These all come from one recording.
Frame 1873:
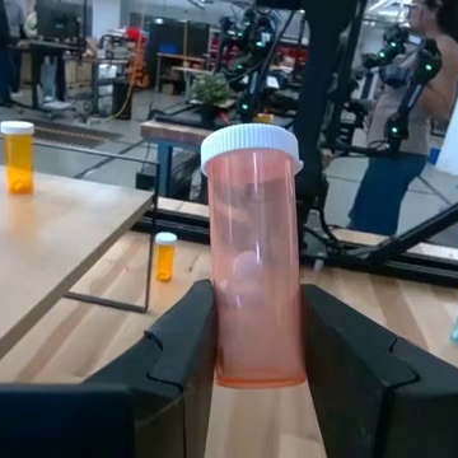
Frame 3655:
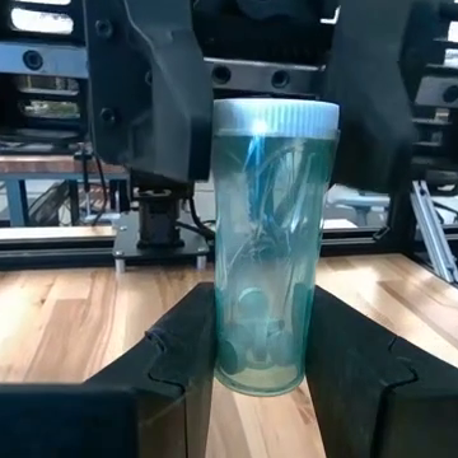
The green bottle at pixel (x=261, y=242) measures 2 cm across.
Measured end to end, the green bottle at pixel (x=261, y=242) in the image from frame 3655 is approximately 6 cm.
